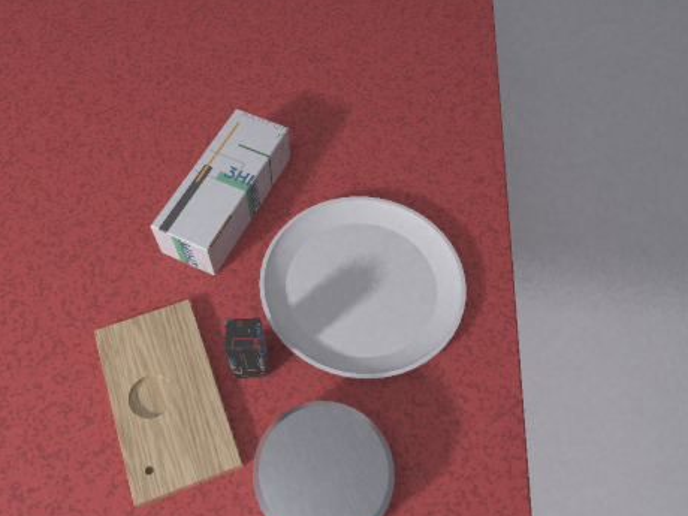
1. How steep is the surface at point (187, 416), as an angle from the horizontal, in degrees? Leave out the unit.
0
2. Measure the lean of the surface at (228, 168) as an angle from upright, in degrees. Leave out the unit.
90
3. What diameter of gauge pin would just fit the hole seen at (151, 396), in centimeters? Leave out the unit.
3.0
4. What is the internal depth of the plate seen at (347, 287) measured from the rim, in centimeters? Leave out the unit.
1.0
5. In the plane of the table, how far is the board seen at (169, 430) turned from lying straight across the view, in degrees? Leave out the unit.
67
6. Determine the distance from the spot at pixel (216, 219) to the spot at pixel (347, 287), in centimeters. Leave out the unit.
11.0
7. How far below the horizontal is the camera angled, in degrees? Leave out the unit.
59
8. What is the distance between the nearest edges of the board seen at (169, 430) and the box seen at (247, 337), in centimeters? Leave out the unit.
1.3
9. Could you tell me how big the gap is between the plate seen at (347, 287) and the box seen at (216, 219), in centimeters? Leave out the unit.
2.9
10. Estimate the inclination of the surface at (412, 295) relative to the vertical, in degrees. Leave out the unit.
90
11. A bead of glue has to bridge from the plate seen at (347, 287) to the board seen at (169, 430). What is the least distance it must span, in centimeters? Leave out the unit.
4.8
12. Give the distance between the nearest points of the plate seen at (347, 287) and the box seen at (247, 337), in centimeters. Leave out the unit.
1.1
